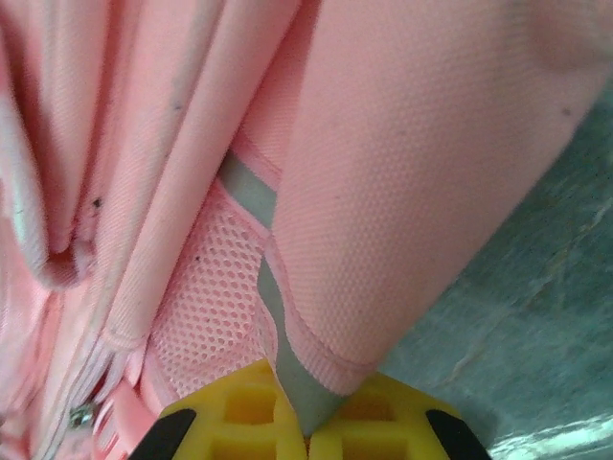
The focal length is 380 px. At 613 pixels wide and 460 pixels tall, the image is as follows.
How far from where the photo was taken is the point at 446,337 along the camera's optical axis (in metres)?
0.140

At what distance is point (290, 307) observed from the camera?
2.38 inches

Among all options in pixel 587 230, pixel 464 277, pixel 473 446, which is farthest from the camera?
pixel 464 277

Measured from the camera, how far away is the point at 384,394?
0.231 ft

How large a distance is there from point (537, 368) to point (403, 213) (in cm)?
10.8

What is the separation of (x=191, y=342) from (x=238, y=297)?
0.97 inches

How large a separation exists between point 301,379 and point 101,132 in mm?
83

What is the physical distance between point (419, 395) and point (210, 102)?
7.4 cm

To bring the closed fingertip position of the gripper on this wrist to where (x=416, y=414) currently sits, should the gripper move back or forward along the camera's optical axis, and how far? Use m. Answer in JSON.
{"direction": "back", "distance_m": 0.031}

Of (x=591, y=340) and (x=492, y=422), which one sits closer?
(x=591, y=340)

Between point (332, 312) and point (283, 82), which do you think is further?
point (283, 82)

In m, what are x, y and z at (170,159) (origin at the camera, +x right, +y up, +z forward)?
(-0.034, 0.016, 0.090)

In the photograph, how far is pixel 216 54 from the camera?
7.8 cm

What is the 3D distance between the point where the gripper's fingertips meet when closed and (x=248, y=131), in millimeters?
61

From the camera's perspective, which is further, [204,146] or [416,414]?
[204,146]

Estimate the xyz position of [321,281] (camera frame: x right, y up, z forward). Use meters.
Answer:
(0.002, -0.008, 0.058)

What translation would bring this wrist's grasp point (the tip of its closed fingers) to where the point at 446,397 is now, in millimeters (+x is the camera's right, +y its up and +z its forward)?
(53, -31, 52)

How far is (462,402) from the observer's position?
0.142 meters

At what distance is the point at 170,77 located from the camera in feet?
0.263

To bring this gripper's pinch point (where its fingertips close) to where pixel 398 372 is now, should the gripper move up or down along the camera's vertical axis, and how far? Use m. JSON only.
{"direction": "down", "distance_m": 0.025}

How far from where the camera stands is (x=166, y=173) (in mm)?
92

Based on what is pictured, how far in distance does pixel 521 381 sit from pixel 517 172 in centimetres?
10.4

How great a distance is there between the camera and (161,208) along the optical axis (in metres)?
0.097

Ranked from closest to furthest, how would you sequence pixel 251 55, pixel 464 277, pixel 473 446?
pixel 473 446 < pixel 251 55 < pixel 464 277

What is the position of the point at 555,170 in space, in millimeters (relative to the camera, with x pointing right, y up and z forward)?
(74, 17, 112)

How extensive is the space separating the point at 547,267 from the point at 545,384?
0.041m

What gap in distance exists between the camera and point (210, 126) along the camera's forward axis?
86 mm
